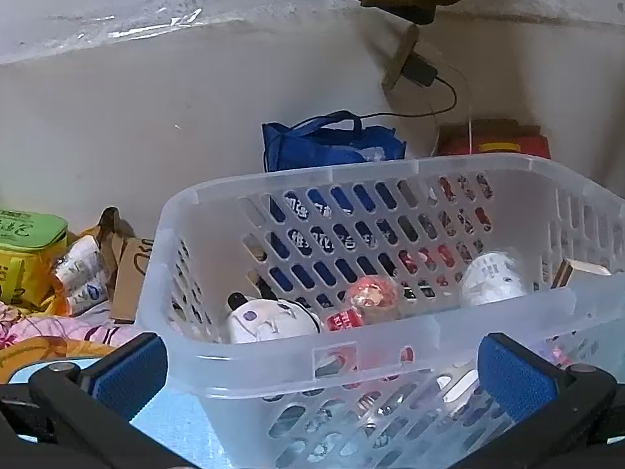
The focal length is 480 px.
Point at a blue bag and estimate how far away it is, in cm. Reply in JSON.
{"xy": [331, 147], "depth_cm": 86.8}
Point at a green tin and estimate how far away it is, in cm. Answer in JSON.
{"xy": [2, 241], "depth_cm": 81.4}
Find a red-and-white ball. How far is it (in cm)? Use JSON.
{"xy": [373, 296], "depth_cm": 33.2}
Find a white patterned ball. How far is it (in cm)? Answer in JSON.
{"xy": [492, 280], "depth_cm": 28.9}
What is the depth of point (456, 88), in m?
0.958
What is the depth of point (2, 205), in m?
0.926
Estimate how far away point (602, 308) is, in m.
0.185
